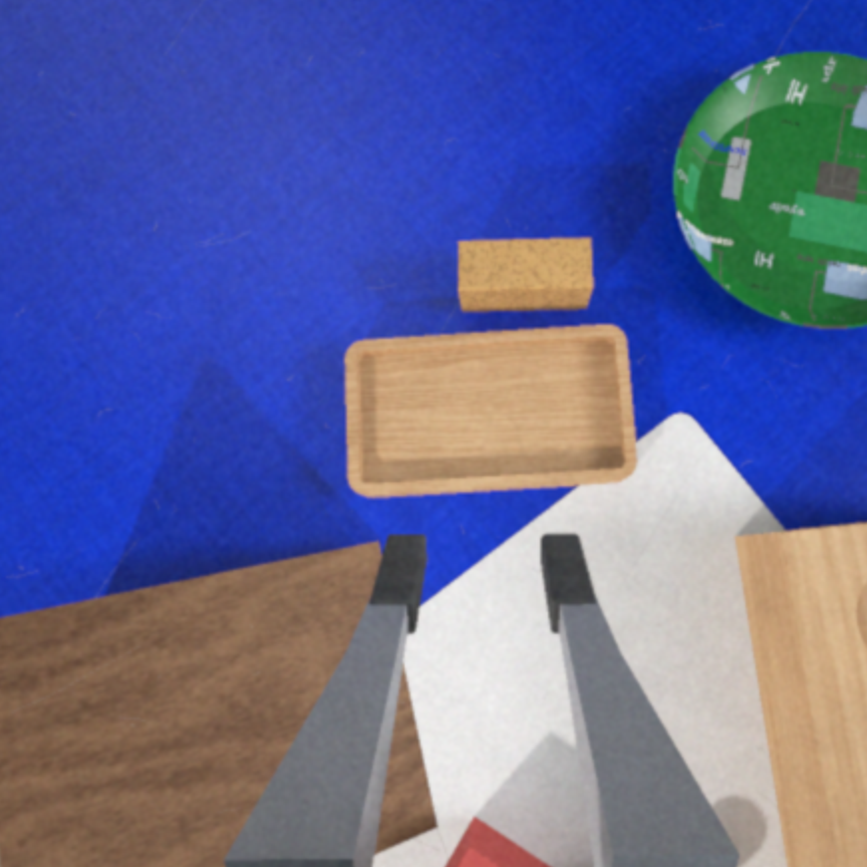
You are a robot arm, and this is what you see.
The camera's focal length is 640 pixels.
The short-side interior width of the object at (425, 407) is 69 mm.
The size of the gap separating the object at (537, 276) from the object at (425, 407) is 15 mm.
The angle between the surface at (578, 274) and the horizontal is 0°.
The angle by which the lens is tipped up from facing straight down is 13°.
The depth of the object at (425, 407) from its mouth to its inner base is 8 mm.
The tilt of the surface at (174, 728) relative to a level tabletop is 28°.
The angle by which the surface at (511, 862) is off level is 89°.
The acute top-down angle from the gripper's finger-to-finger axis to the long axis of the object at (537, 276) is 1°.
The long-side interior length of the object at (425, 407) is 133 mm.
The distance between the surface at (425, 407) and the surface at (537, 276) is 87 mm.
